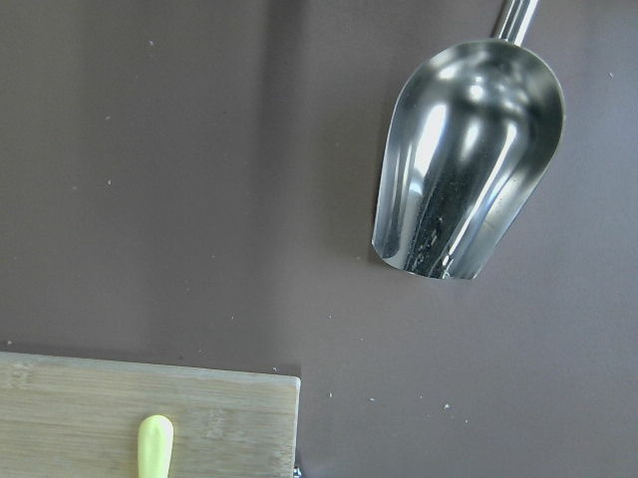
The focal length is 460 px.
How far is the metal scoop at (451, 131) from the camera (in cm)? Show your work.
Physical size ≈ 9.6 cm
Endpoints: (392, 117), (552, 155)
Size in the image = √((552 − 392)² + (155 − 117)²) = 164 px
Depth = focal length × physical size / size in the image = 460 × 9.6 / 164 = 26.9 cm
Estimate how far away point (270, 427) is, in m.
0.31
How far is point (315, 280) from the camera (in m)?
0.31
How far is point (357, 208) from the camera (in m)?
0.31
